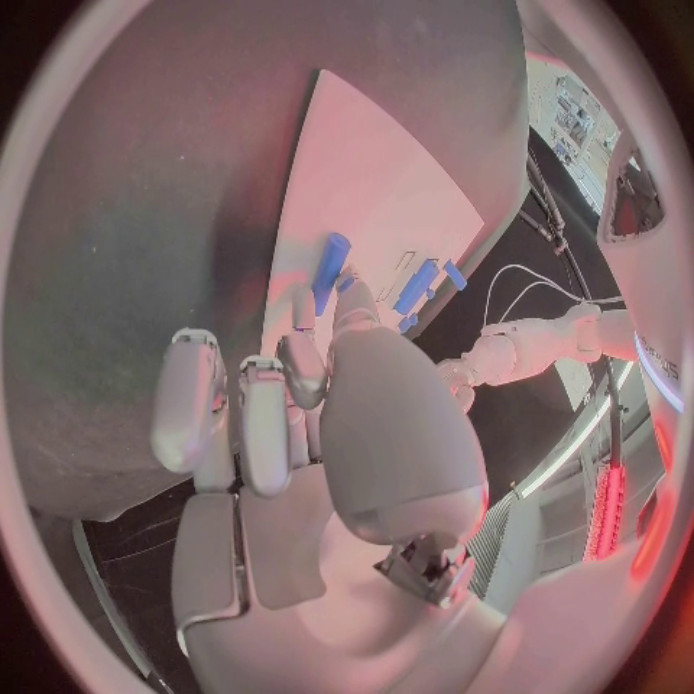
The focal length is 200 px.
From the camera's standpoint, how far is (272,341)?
155 millimetres

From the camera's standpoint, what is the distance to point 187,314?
8.9 cm

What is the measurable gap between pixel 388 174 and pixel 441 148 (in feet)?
0.180

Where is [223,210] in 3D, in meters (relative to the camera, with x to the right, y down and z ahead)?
(-0.049, -0.046, 0.067)

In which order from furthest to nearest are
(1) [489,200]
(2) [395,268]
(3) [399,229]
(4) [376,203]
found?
(1) [489,200] > (2) [395,268] > (3) [399,229] > (4) [376,203]

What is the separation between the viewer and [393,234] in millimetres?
148

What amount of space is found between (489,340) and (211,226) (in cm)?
47.1

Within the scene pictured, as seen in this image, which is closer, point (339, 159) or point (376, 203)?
point (339, 159)

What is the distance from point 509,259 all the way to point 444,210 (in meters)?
0.671

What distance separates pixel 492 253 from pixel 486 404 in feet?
2.242

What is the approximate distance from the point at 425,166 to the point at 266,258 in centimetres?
12.0

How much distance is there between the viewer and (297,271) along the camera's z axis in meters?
0.117

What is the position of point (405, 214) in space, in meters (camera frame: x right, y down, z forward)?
(0.052, -0.084, 0.137)

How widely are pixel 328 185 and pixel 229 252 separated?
2.21 inches

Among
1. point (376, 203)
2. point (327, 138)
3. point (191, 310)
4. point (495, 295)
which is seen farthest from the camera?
point (495, 295)

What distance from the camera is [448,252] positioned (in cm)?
26.1

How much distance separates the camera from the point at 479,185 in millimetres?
171

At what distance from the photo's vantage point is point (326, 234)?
109mm

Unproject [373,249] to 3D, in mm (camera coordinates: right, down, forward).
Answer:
(27, -62, 147)

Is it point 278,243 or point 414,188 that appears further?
point 414,188

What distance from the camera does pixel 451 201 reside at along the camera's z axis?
16.1 cm

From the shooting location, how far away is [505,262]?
559mm

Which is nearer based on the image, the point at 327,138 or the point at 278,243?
the point at 327,138
